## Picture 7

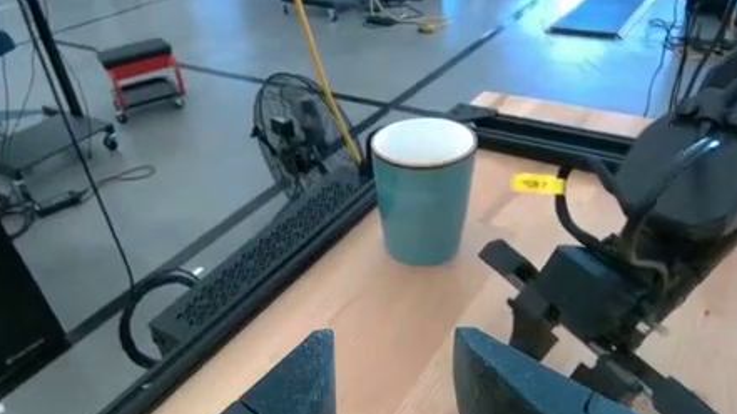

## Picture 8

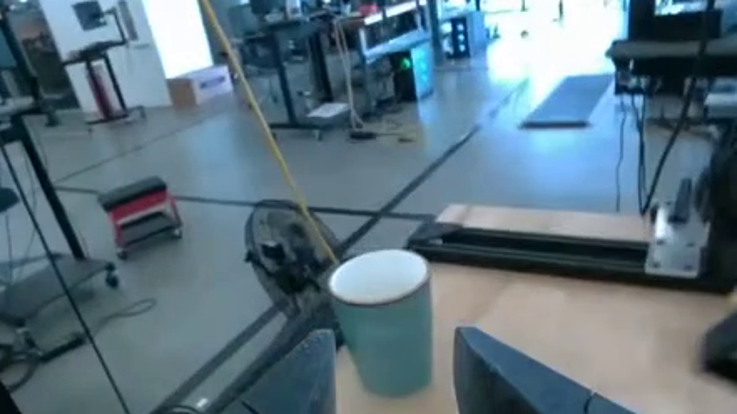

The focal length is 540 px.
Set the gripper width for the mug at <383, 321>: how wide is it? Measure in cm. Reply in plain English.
The mug at <383, 321> is roughly 8.2 cm across.
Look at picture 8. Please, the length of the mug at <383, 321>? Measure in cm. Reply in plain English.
At its longest, the mug at <383, 321> measures roughly 13.7 cm.
